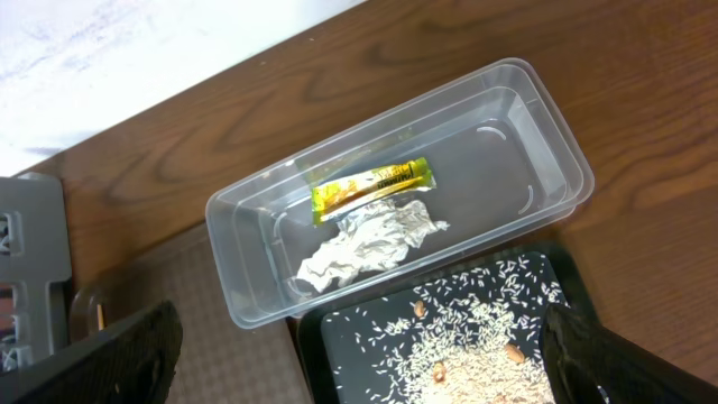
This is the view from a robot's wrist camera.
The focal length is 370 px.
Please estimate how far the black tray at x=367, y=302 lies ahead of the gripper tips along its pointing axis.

About 24.2 centimeters, forward only.

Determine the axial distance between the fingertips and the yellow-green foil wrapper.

I'd say 29.0 centimeters.

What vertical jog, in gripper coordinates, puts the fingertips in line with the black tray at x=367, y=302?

Move the gripper 19.3 centimeters down.

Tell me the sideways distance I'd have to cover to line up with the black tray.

1.1 centimeters to the right, approximately.

